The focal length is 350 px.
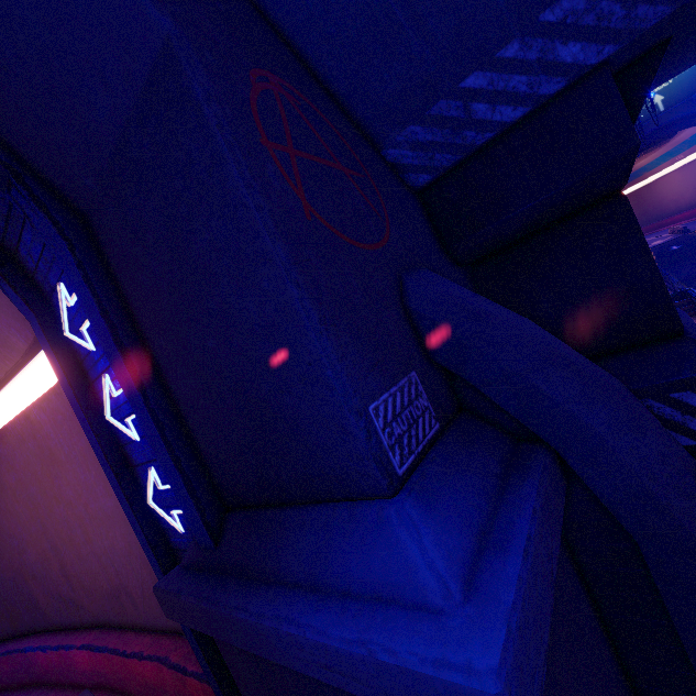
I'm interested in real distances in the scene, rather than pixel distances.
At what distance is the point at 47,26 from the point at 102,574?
11307 millimetres

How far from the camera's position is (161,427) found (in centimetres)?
402

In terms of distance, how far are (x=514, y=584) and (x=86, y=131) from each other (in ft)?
16.7

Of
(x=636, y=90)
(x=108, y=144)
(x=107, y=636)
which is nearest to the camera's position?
(x=108, y=144)

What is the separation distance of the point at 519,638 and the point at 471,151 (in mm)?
4882

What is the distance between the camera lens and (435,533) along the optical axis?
2481 millimetres

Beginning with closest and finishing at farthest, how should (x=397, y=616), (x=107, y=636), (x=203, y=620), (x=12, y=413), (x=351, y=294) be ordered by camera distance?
(x=397, y=616) → (x=351, y=294) → (x=203, y=620) → (x=107, y=636) → (x=12, y=413)

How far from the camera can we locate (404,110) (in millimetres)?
4158

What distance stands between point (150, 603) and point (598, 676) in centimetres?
916

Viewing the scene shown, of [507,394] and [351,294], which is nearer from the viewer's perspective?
[351,294]

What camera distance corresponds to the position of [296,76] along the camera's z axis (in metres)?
3.62

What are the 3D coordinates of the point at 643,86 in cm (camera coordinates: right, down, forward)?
(339, -300, 404)

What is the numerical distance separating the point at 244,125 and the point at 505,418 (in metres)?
3.64

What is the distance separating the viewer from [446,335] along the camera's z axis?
3.57 m

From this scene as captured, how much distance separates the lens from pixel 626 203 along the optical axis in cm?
422

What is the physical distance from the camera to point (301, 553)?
3.09 metres

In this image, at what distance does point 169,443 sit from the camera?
403 centimetres

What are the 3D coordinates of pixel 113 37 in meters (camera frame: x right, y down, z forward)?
(-1.81, -2.39, 2.72)

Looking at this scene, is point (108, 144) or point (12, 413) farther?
point (12, 413)

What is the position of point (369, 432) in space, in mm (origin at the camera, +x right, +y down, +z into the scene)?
(169, 646, 2683)

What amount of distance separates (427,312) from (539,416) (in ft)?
4.72

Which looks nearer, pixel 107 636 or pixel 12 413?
pixel 107 636

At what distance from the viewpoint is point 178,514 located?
4.92 meters
